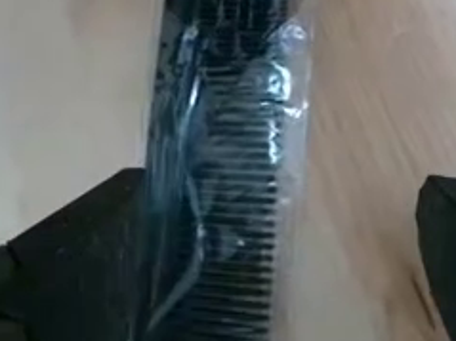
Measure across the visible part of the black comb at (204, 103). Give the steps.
Physical size ≈ 3.0 cm
Endpoints: (153, 100), (283, 110)
Apparent size = sqrt((283 - 153)^2 + (110 - 100)^2) = 130 px
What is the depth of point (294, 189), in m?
0.130
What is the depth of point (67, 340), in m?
0.069
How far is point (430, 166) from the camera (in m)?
0.124
